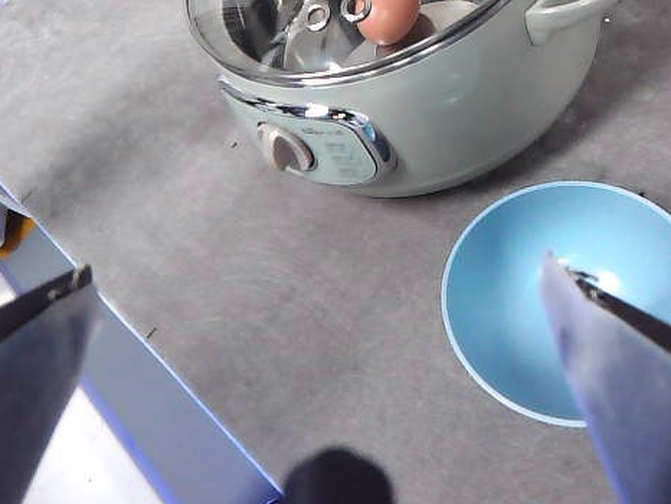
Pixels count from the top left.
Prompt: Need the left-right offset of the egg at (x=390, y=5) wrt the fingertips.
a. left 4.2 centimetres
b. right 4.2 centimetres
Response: b.

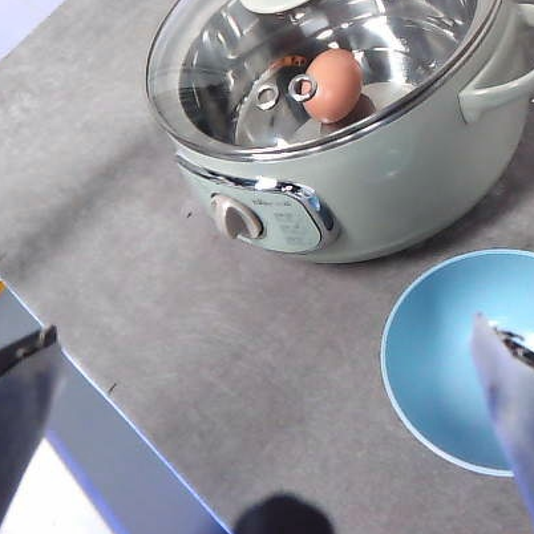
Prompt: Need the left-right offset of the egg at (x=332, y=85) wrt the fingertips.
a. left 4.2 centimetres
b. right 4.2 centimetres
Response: b.

